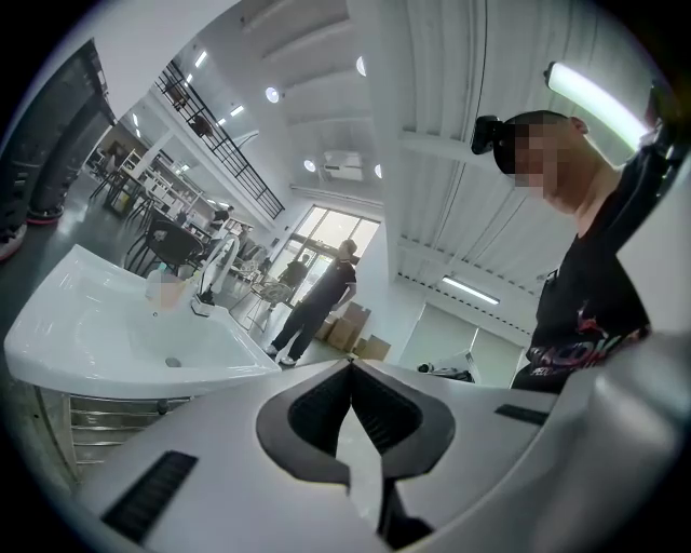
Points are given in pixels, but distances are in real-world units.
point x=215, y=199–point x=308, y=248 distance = 3.73 metres
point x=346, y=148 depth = 4.37 metres
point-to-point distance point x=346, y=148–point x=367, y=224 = 2.63 metres
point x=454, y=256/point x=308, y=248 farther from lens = Point x=308, y=248
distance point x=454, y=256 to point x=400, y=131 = 1.95 metres
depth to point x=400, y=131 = 1.21 metres
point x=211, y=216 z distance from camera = 3.35 metres
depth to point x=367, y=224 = 5.57 metres
